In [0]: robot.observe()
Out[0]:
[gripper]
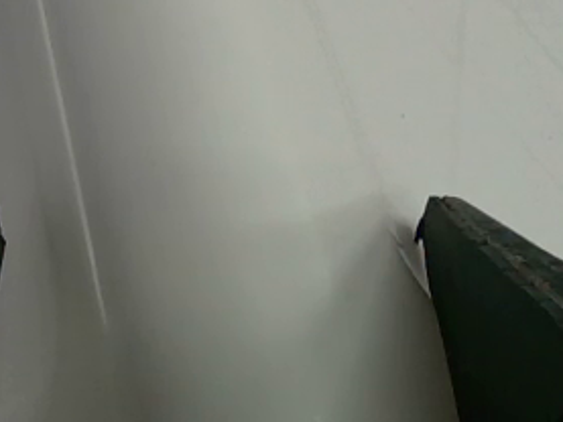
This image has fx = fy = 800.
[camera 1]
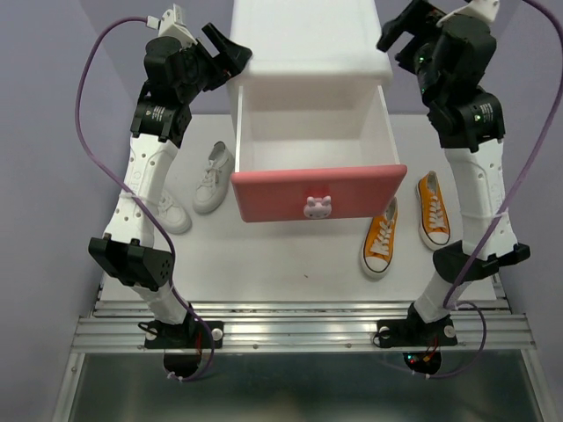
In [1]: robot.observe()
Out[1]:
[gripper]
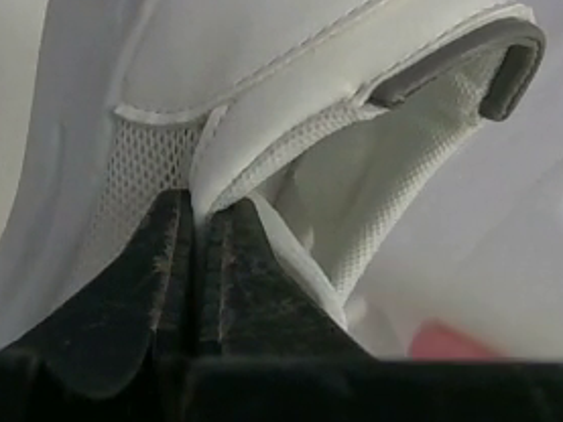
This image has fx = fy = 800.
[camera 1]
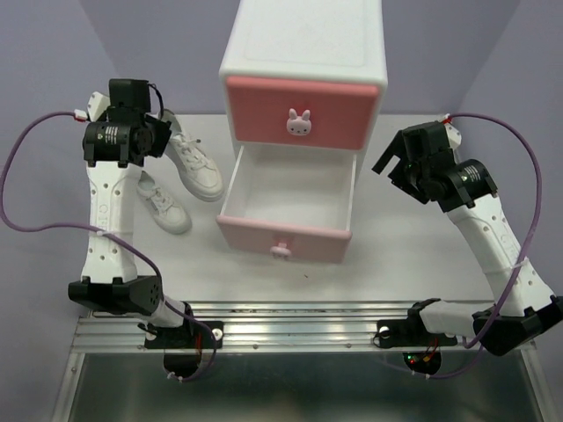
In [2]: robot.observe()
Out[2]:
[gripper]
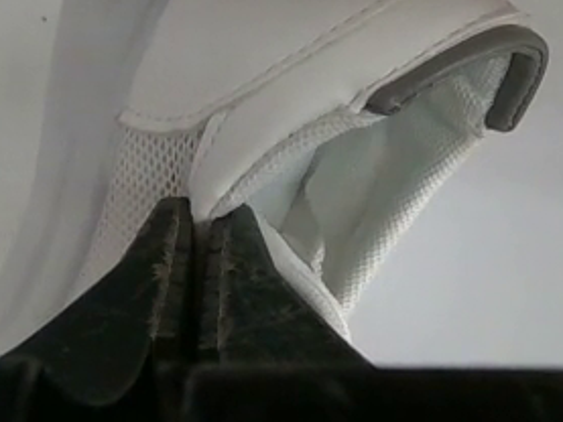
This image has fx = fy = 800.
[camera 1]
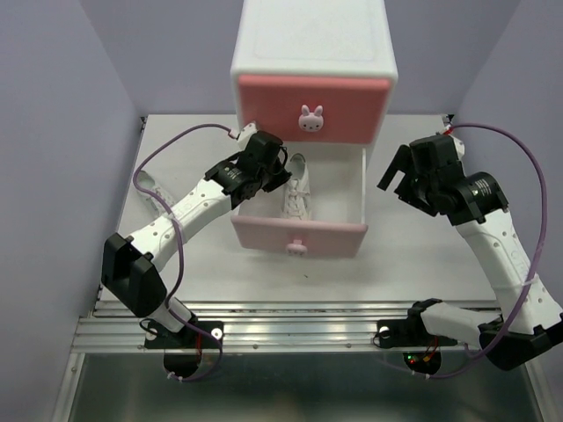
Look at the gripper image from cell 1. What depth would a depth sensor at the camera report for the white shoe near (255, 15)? Maybe 14.5 cm.
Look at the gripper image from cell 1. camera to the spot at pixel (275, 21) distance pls Its depth is about 14.3 cm.
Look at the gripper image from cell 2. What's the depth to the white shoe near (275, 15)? That's 14.4 cm.
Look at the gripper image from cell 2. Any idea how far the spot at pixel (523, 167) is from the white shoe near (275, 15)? About 24.7 cm, straight-line.
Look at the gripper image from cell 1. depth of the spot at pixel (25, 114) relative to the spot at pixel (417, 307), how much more The gap is 16.5 cm.
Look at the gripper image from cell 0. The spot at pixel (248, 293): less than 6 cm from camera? No.
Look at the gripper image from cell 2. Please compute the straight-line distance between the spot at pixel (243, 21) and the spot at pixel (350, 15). About 2.2 cm, straight-line.
